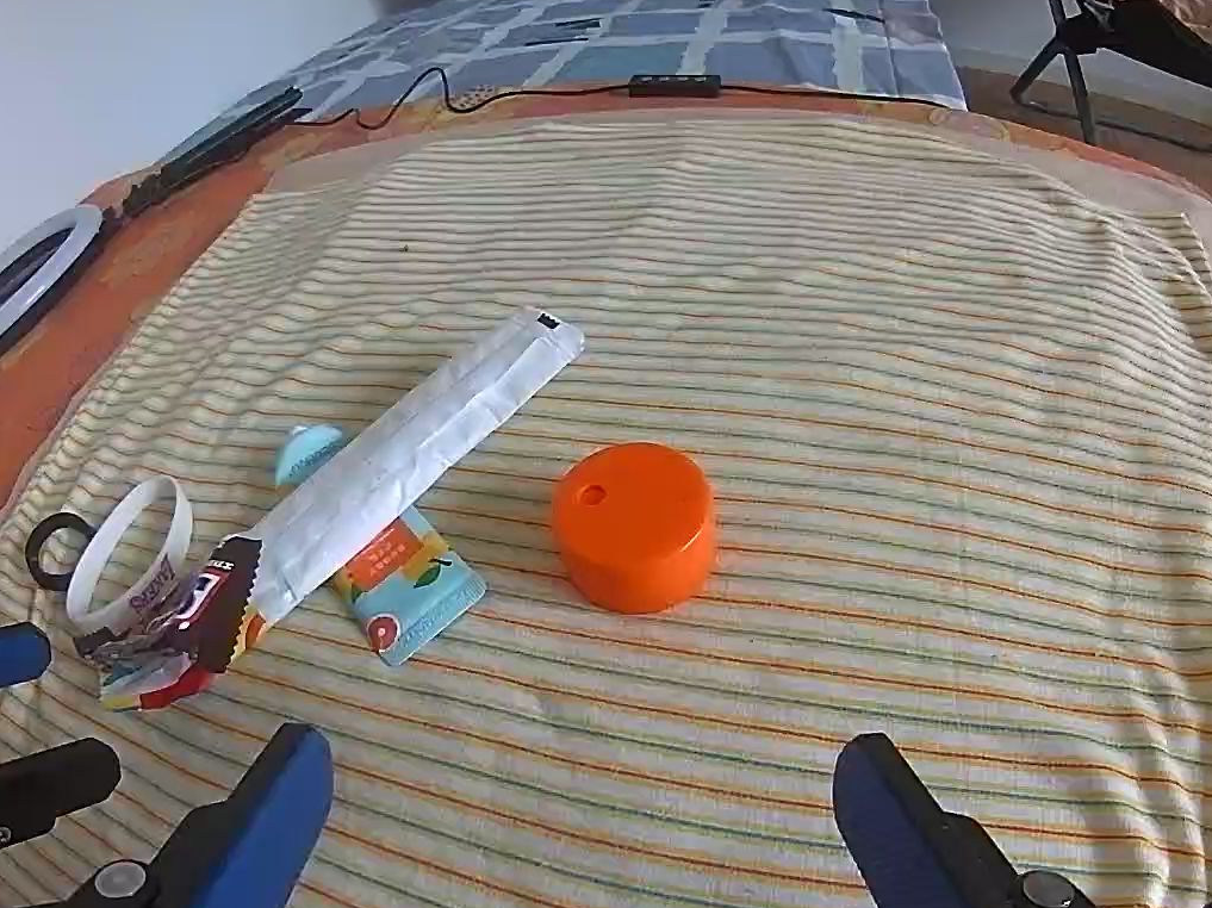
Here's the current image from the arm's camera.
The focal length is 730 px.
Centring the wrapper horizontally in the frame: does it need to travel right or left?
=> Right
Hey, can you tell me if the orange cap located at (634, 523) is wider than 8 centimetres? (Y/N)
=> N
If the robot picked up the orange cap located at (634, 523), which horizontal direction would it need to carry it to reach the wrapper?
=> Left
